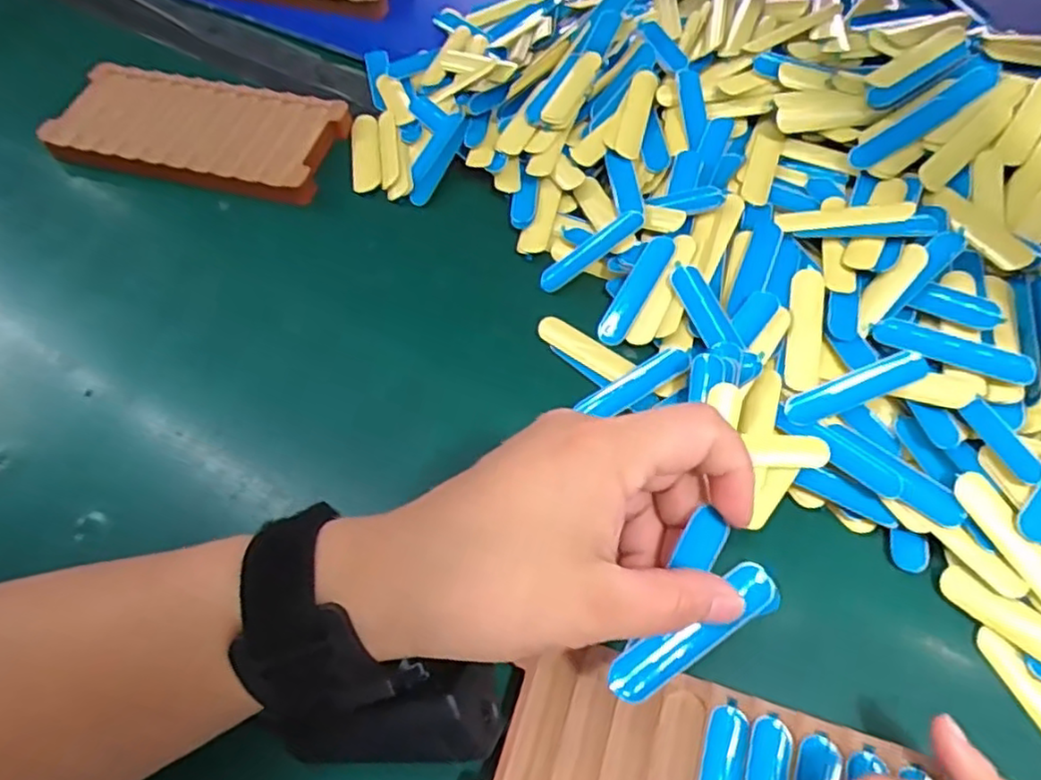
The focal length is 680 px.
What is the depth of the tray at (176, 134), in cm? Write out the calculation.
Edge pixels: (47, 120), (320, 165)
Real size ≈ 16.9 cm
Size in pixels = sqrt((320 - 47)^2 + (165 - 120)^2) = 277 px
Depth = focal length * real size / size in pixels = 680 * 16.9 / 277 = 41.5 cm
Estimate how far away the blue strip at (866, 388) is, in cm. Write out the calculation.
Edge pixels: (786, 418), (925, 359)
Real size ≈ 6.7 cm
Size in pixels = sqrt((925 - 786)^2 + (418 - 359)^2) = 151 px
Depth = focal length * real size / size in pixels = 680 * 6.7 / 151 = 30.2 cm
